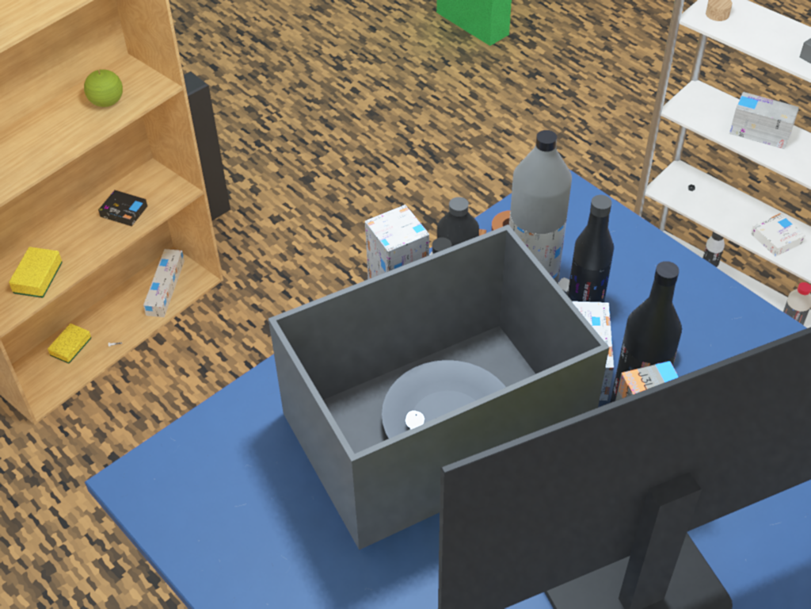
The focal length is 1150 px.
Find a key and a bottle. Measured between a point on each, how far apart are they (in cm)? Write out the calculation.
Key: at (414, 419), depth ≈ 168.7 cm
Bottle: at (542, 202), depth ≈ 170.4 cm
Offset in the image plane ≈ 37.2 cm
Depth offset = 170.4 - 168.7 = 1.7 cm
Total distance = √(offset in the image plane² + depth offset²) = √(37.2² + 1.7²) = 37.2 cm
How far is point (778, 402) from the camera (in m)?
1.295
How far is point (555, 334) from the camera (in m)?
1.647
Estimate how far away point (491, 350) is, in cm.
180.1
